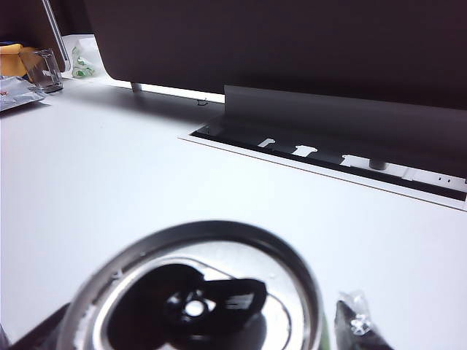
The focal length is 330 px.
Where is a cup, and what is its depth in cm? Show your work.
Location: (39, 62)
Edge pixels: (35, 50), (49, 92)
Size in pixels = sqrt((49 - 35)^2 + (92 - 50)^2) = 44 px
Actual size ≈ 10.6 cm
Depth = focal length * actual size / size in pixels = 330 * 10.6 / 44 = 79.5 cm
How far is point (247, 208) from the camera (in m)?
0.34
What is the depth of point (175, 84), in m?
0.66
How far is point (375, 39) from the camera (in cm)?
39.5
